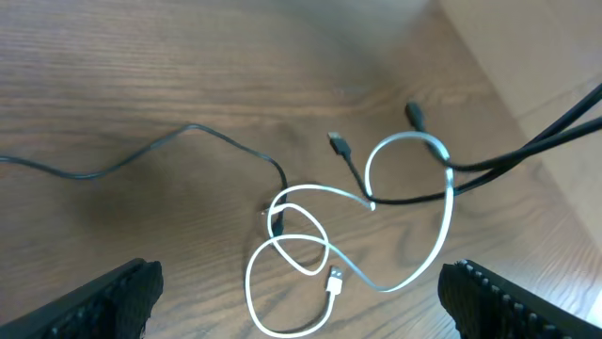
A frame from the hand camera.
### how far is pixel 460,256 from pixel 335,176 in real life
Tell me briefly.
226 millimeters

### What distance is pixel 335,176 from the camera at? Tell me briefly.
The camera is 390 millimeters from pixel 335,176.

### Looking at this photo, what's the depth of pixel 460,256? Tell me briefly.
439 millimeters, roughly.

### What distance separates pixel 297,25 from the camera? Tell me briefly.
I'd say 483 millimeters.

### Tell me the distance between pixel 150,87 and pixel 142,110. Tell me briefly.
32 millimeters

